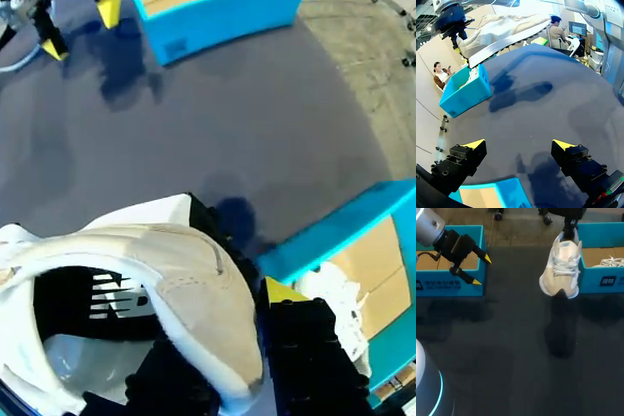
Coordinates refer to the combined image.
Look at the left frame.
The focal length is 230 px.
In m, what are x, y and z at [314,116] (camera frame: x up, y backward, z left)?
(0.172, -0.364, -0.196)

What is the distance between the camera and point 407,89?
1.033 meters

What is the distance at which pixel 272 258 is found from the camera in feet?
1.116

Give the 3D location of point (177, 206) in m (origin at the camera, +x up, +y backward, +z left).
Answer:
(0.001, -0.134, 0.018)

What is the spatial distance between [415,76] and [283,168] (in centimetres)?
195.8

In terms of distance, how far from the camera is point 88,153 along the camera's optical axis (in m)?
0.392

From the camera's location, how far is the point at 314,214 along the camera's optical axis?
1.230 ft

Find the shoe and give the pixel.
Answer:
[105,264]

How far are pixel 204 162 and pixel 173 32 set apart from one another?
23.7 centimetres

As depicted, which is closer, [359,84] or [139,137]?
[139,137]

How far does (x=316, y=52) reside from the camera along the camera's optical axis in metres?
0.354

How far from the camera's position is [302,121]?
36.6cm

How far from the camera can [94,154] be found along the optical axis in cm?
39.2

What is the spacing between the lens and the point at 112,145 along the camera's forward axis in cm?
38.9

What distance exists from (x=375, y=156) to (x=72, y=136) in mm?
630

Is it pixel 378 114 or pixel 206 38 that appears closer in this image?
pixel 206 38

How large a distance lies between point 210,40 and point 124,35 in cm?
21.2

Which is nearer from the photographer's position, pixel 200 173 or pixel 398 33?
pixel 200 173
